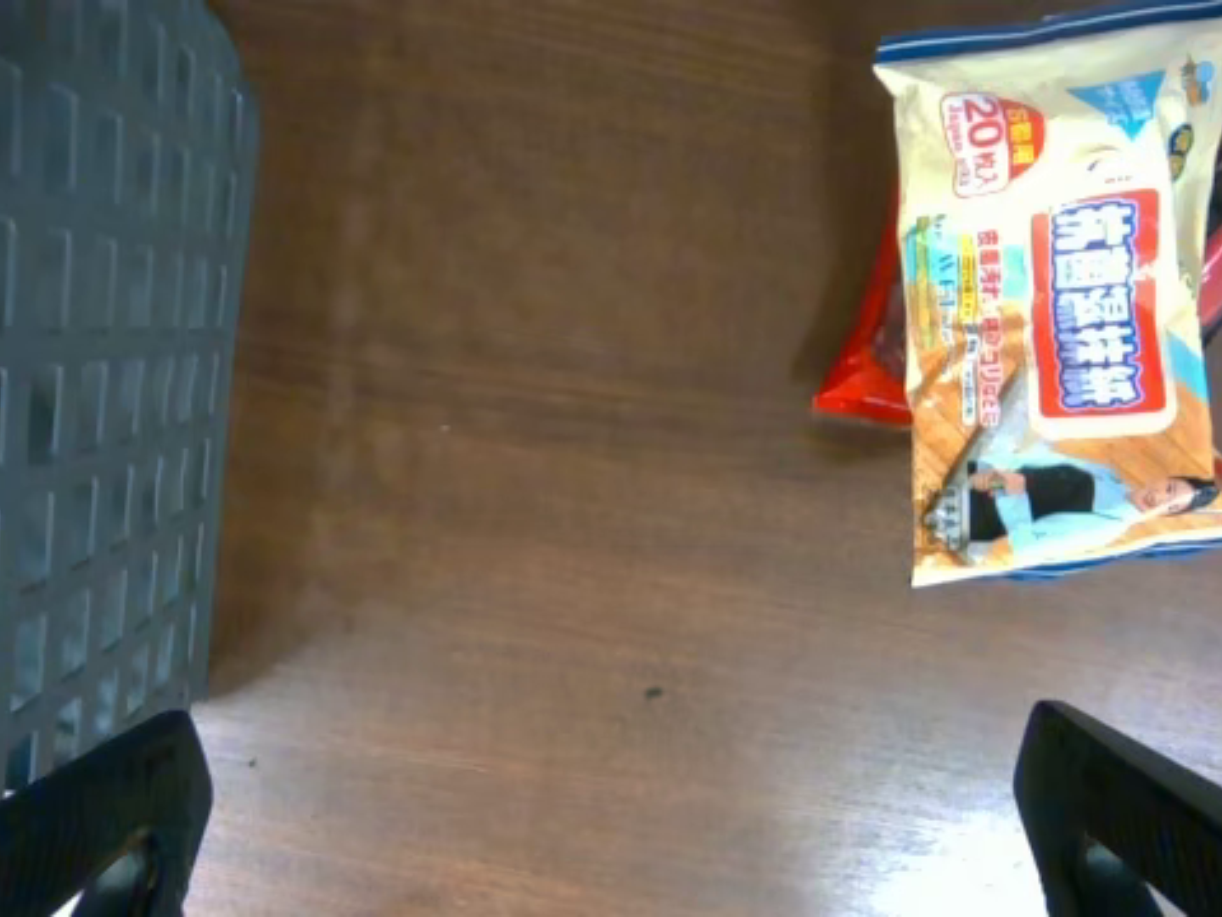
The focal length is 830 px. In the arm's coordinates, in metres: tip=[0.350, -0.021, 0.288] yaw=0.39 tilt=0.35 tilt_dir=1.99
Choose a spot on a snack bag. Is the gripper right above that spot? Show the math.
Snack bag: at (1060, 115)
Spot straight below the gripper: (624, 464)
Error right in the picture ~ 0.158 m
Error up in the picture ~ 0.137 m
Picture right, in the arm's axes = (cos(yaw), sin(yaw)) = (cos(0.39), sin(0.39)) = (0.925, 0.380)
Picture up, in the arm's axes = (-sin(yaw), cos(yaw)) = (-0.380, 0.925)
Move = error right * picture right + error up * picture up = 0.158 * (0.925, 0.380) + 0.137 * (-0.380, 0.925) = (0.094, 0.187) m
Target = tip + move = (0.350, -0.021) + (0.094, 0.187) = (0.444, 0.166) m
Length of the move = sqrt(0.094**2 + 0.187**2) = 0.209 m
Lined up (within 0.02 m)? 0.209 >= 0.02, so no
